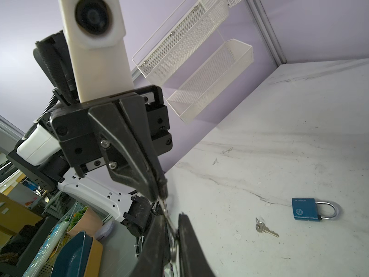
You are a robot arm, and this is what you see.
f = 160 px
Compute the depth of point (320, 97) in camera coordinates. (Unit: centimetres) It's about 46.8 cm away.
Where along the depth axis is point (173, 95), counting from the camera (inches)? I'd estimate 25.8 in.
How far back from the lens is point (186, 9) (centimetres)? Point (186, 9) sits about 56.5 cm away.
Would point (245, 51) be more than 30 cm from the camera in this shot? yes
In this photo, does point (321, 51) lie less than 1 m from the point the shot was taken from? yes
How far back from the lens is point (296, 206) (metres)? Point (296, 206) sits about 0.321 m away.
